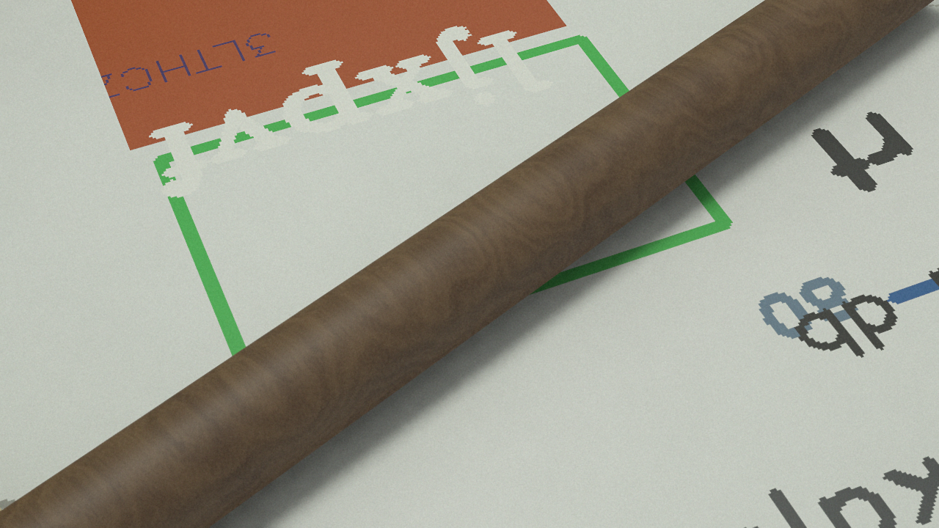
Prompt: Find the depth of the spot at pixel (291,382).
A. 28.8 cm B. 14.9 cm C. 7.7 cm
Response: A

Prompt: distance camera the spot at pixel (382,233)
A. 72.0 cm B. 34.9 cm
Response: B

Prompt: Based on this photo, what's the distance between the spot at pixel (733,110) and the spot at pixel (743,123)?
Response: 0.5 cm.

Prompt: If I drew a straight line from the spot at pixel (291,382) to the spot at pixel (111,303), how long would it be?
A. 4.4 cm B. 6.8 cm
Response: B

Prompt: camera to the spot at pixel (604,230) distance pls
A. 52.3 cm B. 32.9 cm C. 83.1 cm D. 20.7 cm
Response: B

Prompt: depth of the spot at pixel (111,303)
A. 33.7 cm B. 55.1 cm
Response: A

